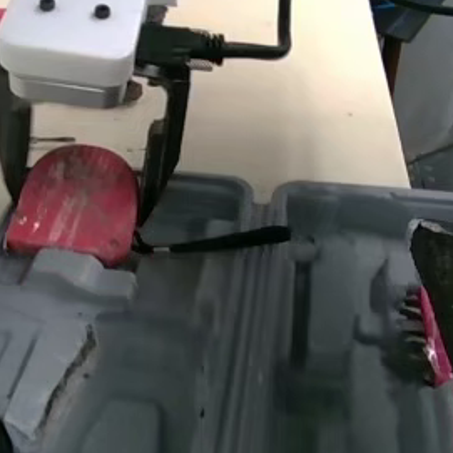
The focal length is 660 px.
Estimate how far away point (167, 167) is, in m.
0.312
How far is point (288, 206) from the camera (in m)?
0.319
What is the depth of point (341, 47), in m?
0.486
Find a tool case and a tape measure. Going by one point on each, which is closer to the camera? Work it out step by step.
Tool case: pixel (259, 328), depth: about 26.0 cm
Tape measure: pixel (76, 206), depth: about 31.8 cm
Depths: 26.0 < 31.8
Closer to the camera: tool case
